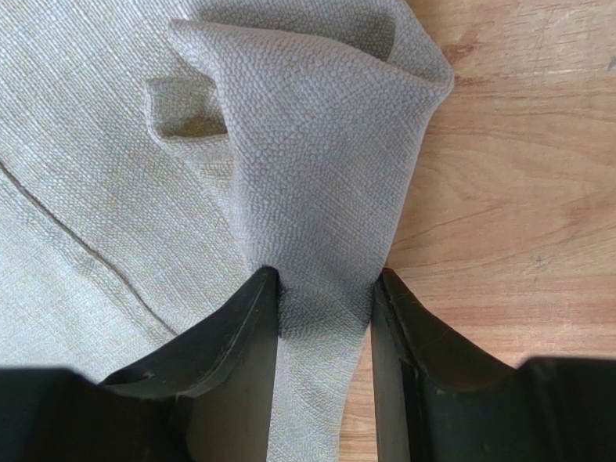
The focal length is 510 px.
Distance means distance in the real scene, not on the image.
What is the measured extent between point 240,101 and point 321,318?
65 millimetres

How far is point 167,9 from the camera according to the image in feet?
0.384

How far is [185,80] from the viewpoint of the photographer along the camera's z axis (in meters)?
0.126

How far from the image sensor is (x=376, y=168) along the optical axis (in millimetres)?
120

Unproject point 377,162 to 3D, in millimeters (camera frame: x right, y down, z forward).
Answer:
(17, -16, 119)

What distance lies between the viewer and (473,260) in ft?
0.469

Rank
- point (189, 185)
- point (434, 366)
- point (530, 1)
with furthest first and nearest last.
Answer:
point (189, 185) → point (530, 1) → point (434, 366)

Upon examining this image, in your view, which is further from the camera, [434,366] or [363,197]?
[363,197]

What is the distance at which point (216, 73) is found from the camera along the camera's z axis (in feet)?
0.367

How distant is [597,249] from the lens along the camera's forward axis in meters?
0.134

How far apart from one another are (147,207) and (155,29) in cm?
5.3

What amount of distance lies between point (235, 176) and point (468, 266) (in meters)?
0.071

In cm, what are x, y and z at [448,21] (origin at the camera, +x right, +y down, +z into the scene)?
(3.1, -4.7, 11.0)

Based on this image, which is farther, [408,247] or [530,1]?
[408,247]

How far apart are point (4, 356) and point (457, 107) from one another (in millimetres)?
200

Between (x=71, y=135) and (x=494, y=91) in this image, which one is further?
(x=71, y=135)

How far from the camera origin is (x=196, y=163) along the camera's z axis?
13.8cm

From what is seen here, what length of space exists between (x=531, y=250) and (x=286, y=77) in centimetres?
8.2

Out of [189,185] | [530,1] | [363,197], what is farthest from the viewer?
[189,185]

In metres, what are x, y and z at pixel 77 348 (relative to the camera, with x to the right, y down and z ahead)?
(-0.089, 0.045, 0.197)

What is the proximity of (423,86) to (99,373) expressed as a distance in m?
0.169

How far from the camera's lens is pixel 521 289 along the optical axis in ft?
0.477

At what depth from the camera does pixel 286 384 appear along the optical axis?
0.170m
